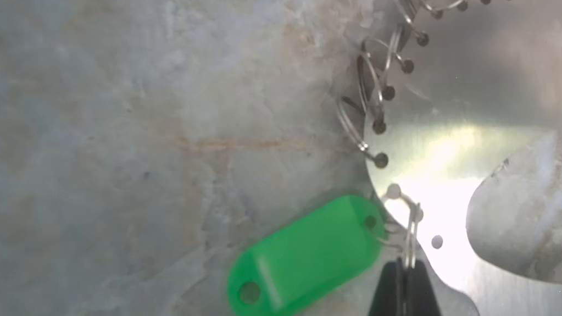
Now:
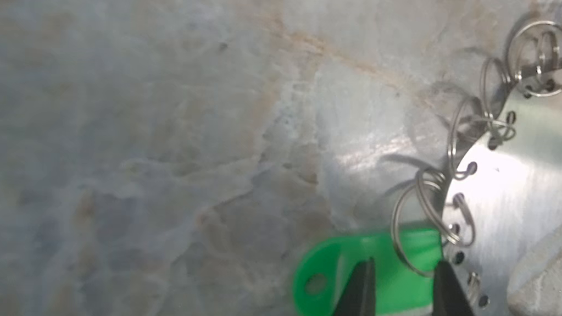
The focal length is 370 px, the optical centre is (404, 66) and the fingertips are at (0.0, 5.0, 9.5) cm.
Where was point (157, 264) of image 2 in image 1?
out of view
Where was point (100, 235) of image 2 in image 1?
out of view
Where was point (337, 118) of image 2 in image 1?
[259, 193]
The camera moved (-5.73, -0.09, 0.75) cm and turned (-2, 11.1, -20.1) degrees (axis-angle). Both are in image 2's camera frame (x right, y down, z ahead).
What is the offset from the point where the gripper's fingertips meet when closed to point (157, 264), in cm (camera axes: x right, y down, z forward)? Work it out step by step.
In image 1: out of view, so can't triangulate
Depth: about 8.2 cm
Right of the camera: about -5.5 cm
Down from the camera: about 4.1 cm
Offset = (right, down, depth) - fingertips = (-5.5, 4.1, 8.2) - (0.0, 5.0, 9.5) = (-5.5, -0.9, -1.3) cm
If I closed now, would that point be between the fingertips? no
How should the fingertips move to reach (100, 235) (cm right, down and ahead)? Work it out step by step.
In image 1: out of view, so can't triangulate
Depth: about 7.7 cm
Right of the camera: about -6.3 cm
Down from the camera: about 3.3 cm
Offset = (right, down, depth) - fingertips = (-6.3, 3.3, 7.7) - (0.0, 5.0, 9.5) = (-6.3, -1.7, -1.8) cm
If I closed now, would that point be between the fingertips? no
